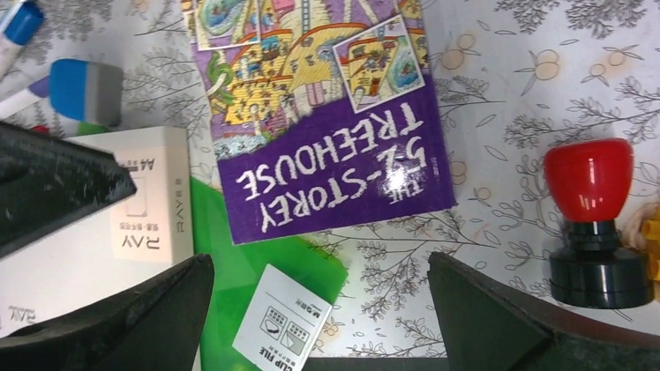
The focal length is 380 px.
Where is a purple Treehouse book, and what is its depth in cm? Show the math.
Position in the image: (327, 134)
Endpoints: (211, 123), (431, 85)
Span in the image = sqrt((431 - 211)**2 + (123 - 85)**2) = 223 px
Real span ~ 12.7 cm
Depth = focal length * real span / span in the image = 380 * 12.7 / 223 = 21.6 cm
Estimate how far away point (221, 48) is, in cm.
22.2
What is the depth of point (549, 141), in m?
0.200
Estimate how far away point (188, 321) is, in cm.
12.2
